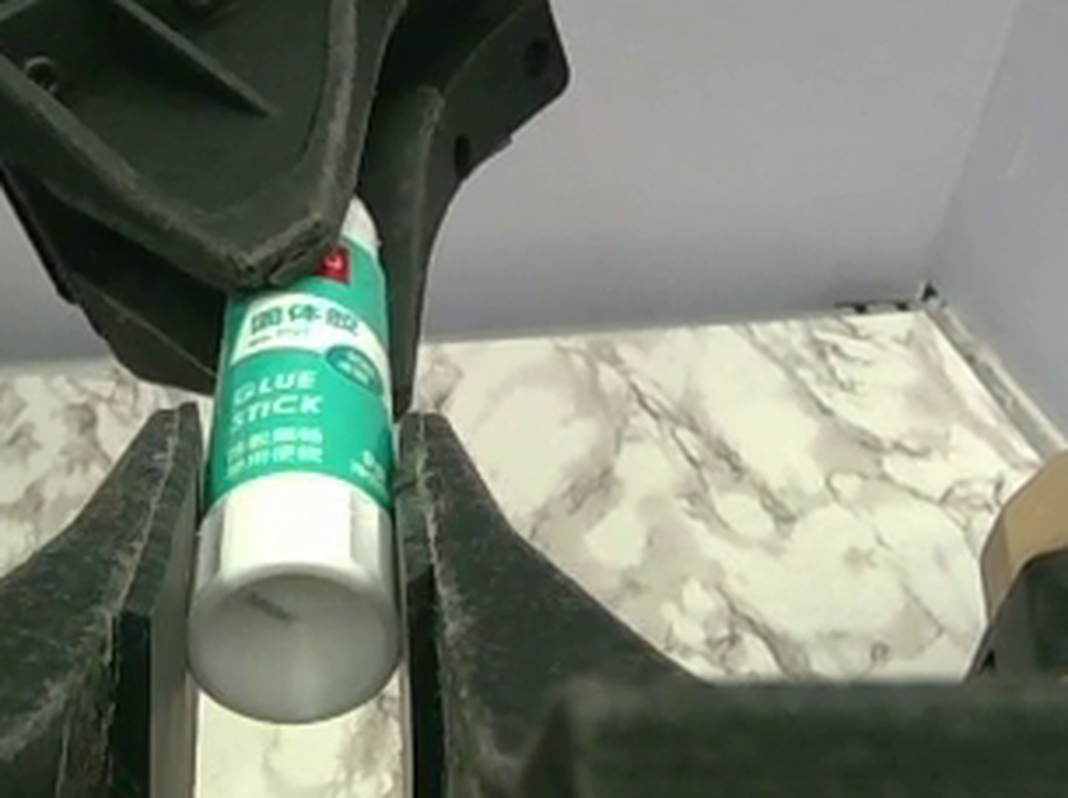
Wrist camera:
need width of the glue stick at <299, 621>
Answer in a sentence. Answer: The real-world width of the glue stick at <299, 621> is close to 1.7 cm.
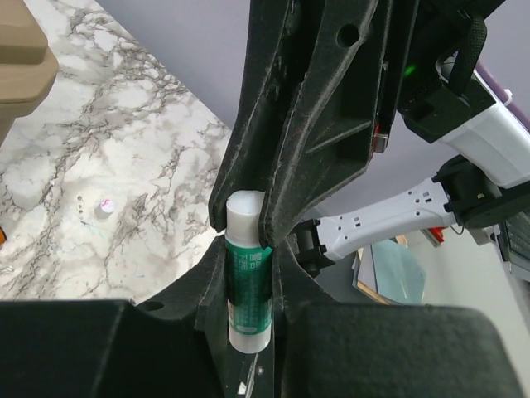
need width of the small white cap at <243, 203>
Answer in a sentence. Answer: The real-world width of the small white cap at <243, 203> is close to 1.1 cm.
